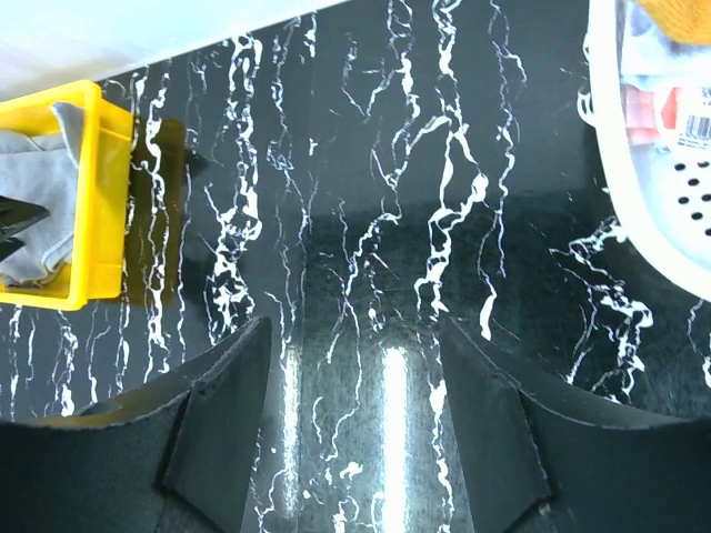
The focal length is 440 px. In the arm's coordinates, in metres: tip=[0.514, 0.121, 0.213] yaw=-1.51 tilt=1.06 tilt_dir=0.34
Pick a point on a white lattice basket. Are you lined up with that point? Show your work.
White lattice basket: at (660, 191)
Going straight down, the gripper lands at: (476, 325)
Gap right in the picture ~ 0.121 m
Gap up in the picture ~ 0.082 m
Picture right, in the arm's axes = (cos(yaw), sin(yaw)) = (cos(-1.51), sin(-1.51)) = (0.061, -0.998)
Picture up, in the arm's axes = (-sin(yaw), cos(yaw)) = (0.998, 0.061)
Move = gap right * picture right + gap up * picture up = 0.121 * (0.061, -0.998) + 0.082 * (0.998, 0.061) = (0.089, -0.116) m
Goal = tip + move = (0.514, 0.121) + (0.089, -0.116) = (0.603, 0.005) m
Distance to move = sqrt(0.089**2 + (-0.116)**2) = 0.146 m
Lined up (within 0.02 m)? 0.146 >= 0.02, so no
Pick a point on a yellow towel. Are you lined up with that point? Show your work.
Yellow towel: at (682, 19)
Going straight down, the gripper lands at: (476, 325)
Gap right in the picture ~ 0.115 m
Gap up in the picture ~ 0.120 m
Picture right, in the arm's axes = (cos(yaw), sin(yaw)) = (cos(-1.51), sin(-1.51)) = (0.061, -0.998)
Picture up, in the arm's axes = (-sin(yaw), cos(yaw)) = (0.998, 0.061)
Move = gap right * picture right + gap up * picture up = 0.115 * (0.061, -0.998) + 0.120 * (0.998, 0.061) = (0.127, -0.107) m
Goal = tip + move = (0.514, 0.121) + (0.127, -0.107) = (0.641, 0.014) m
Distance to move = sqrt(0.127**2 + (-0.107)**2) = 0.166 m
Lined up (within 0.02 m)? 0.166 >= 0.02, so no
